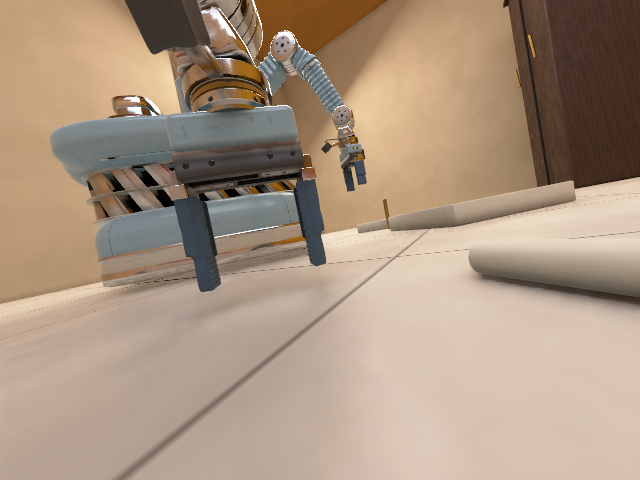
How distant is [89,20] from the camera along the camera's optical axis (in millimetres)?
1730

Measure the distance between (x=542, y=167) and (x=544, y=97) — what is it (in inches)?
20.83

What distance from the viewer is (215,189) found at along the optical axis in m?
0.206

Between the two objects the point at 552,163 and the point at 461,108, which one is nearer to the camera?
the point at 552,163

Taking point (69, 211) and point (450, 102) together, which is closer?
point (69, 211)

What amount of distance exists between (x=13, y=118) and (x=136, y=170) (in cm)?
177.4

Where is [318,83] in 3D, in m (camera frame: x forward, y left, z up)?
(0.757, 0.005, 0.524)

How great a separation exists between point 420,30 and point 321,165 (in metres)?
1.954

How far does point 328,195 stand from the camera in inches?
141.06

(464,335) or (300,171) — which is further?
(300,171)

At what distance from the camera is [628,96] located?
1.225 meters

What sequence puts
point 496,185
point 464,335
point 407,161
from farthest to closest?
1. point 407,161
2. point 496,185
3. point 464,335

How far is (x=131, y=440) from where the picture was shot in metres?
0.063

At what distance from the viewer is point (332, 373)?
7.5 cm

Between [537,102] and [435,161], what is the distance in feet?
3.604

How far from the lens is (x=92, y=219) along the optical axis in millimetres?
1582

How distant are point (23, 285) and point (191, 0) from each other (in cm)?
206.9

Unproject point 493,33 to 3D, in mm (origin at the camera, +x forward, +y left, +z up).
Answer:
(2321, -1781, 2120)

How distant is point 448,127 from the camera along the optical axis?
8.633 feet

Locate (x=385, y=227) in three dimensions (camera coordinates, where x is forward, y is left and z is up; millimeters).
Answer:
(1037, -300, 57)

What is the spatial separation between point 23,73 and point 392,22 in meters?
3.484

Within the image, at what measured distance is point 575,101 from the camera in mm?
1327

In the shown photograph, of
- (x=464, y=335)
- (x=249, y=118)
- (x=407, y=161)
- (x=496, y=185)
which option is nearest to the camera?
(x=464, y=335)
